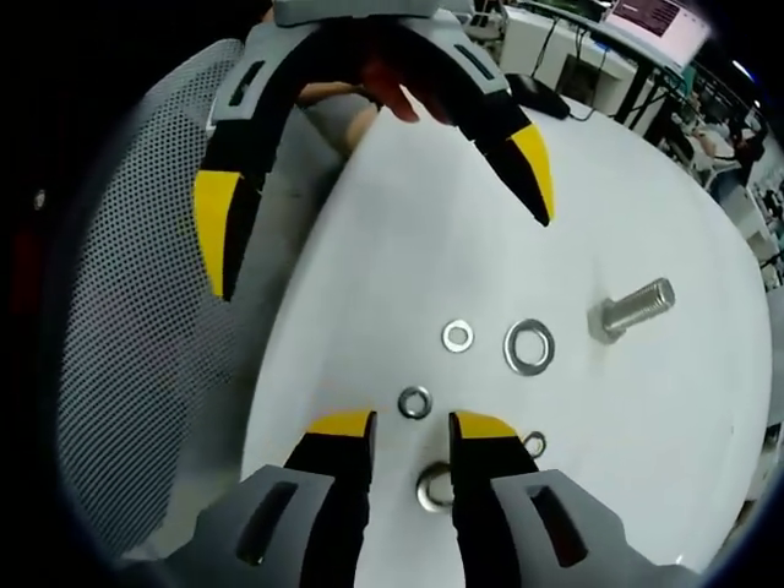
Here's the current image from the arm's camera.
the small washer at pixel x=458, y=325 est. width: 18 mm
depth at the large bolt at pixel x=614, y=317: 124 mm
the small washer at pixel x=458, y=325 distance to camera: 150 mm
